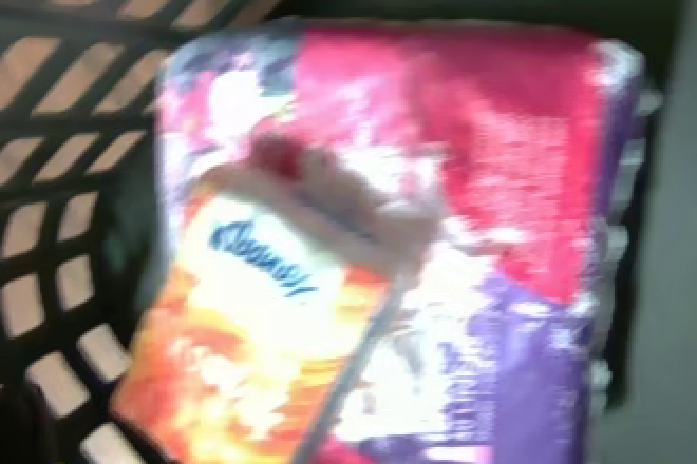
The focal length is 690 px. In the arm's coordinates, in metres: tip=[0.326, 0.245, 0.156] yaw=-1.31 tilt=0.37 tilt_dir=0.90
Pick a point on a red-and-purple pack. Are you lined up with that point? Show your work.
Red-and-purple pack: pixel (497, 203)
Going straight down, the gripper lands at: (444, 266)
Gap right in the picture ≈ 0.013 m
Gap up in the picture ≈ 0.016 m
Picture right, in the arm's axes = (cos(yaw), sin(yaw)) = (cos(-1.31), sin(-1.31)) = (0.258, -0.966)
Picture up, in the arm's axes = (-sin(yaw), cos(yaw)) = (0.966, 0.258)
Move = gap right × picture right + gap up × picture up = 0.013 × (0.258, -0.966) + 0.016 × (0.966, 0.258) = (0.019, -0.008) m
New position = tip + move = (0.326, 0.245) + (0.019, -0.008) = (0.345, 0.237) m
Length of the move = √(0.019² + (-0.008)²) = 0.021 m
Lined up (within 0.02 m)? 0.021 ≥ 0.02, so no
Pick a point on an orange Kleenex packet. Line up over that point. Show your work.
Orange Kleenex packet: pixel (256, 338)
Going straight down, the gripper lands at: (444, 266)
Gap right in the picture ≈ -0.041 m
Gap up in the picture ≈ -0.015 m
Picture right, in the arm's axes = (cos(yaw), sin(yaw)) = (cos(-1.31), sin(-1.31)) = (0.258, -0.966)
Picture up, in the arm's axes = (-sin(yaw), cos(yaw)) = (0.966, 0.258)
Move = gap right × picture right + gap up × picture up = -0.041 × (0.258, -0.966) + (-0.015) × (0.966, 0.258) = (-0.025, 0.036) m
New position = tip + move = (0.326, 0.245) + (-0.025, 0.036) = (0.301, 0.281) m
Length of the move = √((-0.025)² + 0.036²) = 0.044 m
Lined up before the move (within 0.02 m)? 0.044 ≥ 0.02, so no
